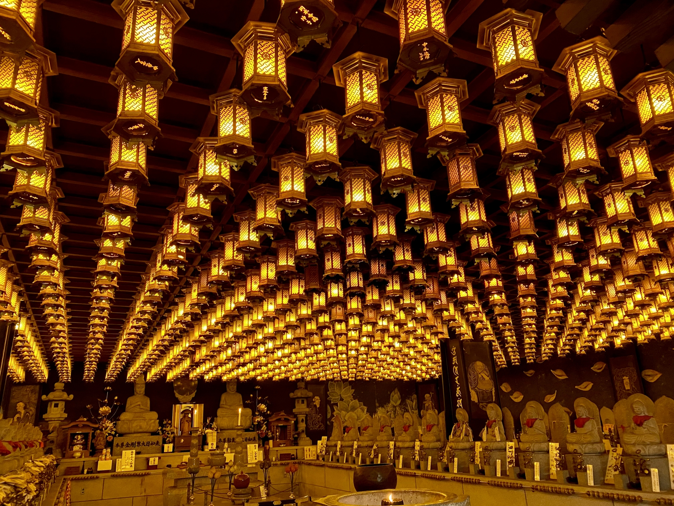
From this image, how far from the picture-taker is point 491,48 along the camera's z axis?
13.1ft

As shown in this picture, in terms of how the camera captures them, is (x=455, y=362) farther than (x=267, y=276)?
Yes

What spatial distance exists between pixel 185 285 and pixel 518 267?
7.63 m

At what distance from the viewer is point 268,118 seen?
581cm

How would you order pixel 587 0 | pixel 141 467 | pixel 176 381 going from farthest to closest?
pixel 176 381 > pixel 141 467 > pixel 587 0

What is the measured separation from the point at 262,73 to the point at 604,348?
1030 inches

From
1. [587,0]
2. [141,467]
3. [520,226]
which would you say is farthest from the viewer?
[141,467]

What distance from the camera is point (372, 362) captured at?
21.6 meters

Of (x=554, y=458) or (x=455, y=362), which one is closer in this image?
(x=554, y=458)

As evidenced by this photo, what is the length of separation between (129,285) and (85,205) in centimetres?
586

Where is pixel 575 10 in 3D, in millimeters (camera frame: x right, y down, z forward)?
(1855, -1880, 3906)

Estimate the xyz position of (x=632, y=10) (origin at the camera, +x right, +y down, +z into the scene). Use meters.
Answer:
(2.26, -1.86, 3.85)

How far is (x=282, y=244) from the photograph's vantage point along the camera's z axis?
26.5ft

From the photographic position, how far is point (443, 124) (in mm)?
4375

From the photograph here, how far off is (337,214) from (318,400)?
87.7ft

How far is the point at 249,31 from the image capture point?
12.8ft

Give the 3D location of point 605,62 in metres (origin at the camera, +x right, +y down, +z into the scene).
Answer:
(2.23, -1.58, 4.18)

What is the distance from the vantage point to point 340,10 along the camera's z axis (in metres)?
4.25

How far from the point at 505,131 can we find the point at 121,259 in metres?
5.52

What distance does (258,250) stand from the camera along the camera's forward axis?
7023mm

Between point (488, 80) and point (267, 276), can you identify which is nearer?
point (488, 80)

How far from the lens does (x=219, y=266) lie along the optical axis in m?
8.92

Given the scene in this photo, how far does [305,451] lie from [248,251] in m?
12.7
